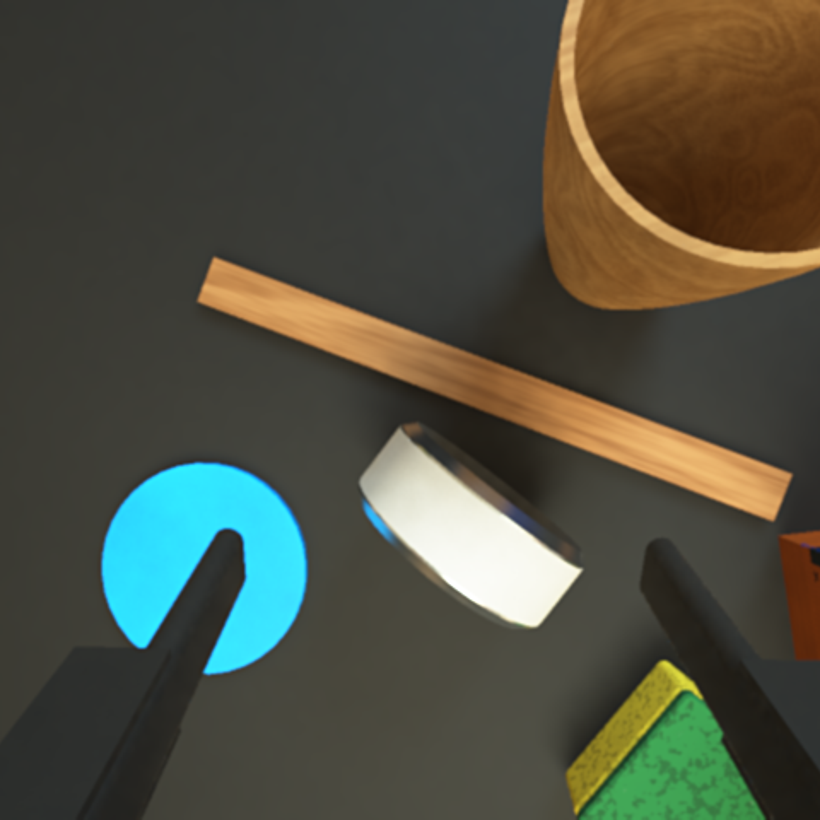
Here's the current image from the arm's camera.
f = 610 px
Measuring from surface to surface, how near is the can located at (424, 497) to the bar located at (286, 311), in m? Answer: 0.020
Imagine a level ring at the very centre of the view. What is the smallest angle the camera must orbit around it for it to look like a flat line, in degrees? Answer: 84
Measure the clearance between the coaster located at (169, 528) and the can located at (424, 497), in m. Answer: 0.048
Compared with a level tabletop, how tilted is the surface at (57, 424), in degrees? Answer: 0
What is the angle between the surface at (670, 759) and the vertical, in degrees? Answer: 90
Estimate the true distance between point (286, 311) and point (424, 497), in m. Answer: 0.126
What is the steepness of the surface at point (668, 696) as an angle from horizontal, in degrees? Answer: 89
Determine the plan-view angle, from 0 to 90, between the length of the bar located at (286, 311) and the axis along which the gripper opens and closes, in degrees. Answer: 20
